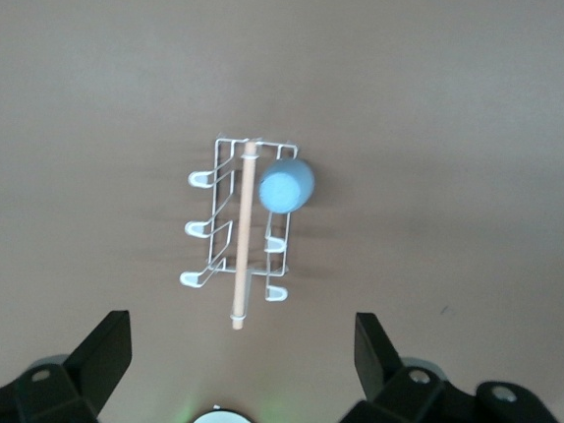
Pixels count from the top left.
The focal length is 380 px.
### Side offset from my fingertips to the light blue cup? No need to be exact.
For the light blue cup: 4 centimeters right.

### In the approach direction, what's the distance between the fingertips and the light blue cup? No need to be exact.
The light blue cup is 32 centimeters ahead.

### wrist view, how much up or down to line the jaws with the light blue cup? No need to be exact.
4 centimeters up.

